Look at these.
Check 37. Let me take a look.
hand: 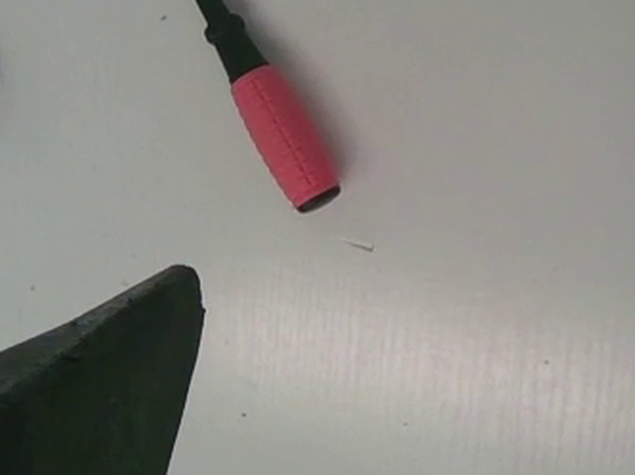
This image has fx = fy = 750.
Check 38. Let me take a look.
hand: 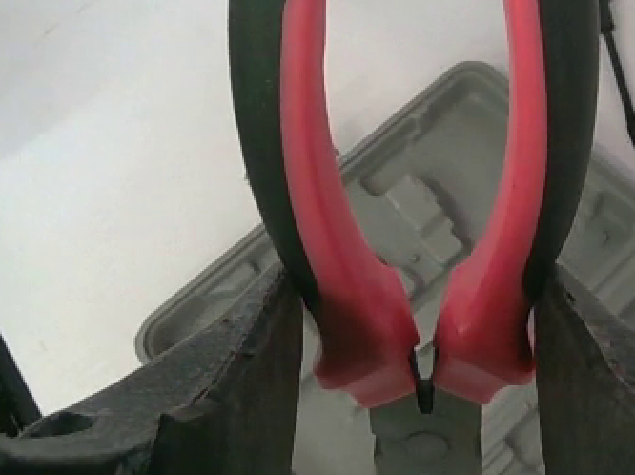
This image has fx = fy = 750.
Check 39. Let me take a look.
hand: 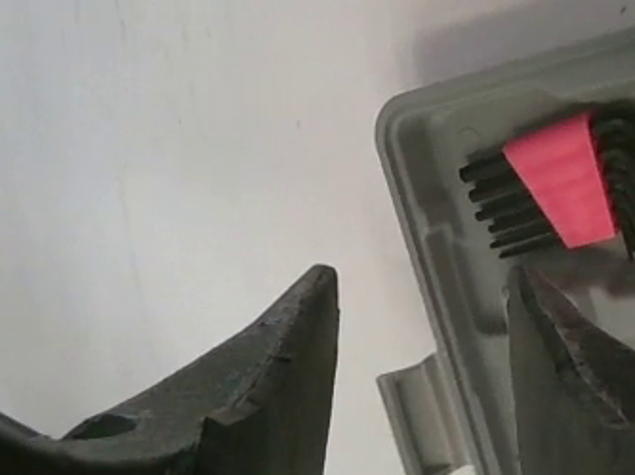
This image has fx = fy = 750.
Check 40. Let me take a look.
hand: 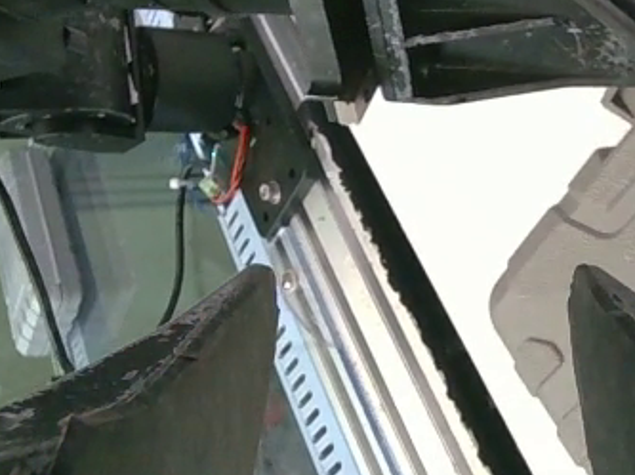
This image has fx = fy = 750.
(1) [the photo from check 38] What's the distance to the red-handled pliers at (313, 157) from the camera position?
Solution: Close to 4.7 in.
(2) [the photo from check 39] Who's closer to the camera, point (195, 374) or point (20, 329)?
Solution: Point (195, 374) is in front.
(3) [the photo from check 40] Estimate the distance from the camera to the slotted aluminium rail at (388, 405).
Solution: The depth is 15.0 in.
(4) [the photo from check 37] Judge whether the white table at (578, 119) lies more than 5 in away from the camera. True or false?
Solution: true
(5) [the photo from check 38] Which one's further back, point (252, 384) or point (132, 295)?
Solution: Point (132, 295).
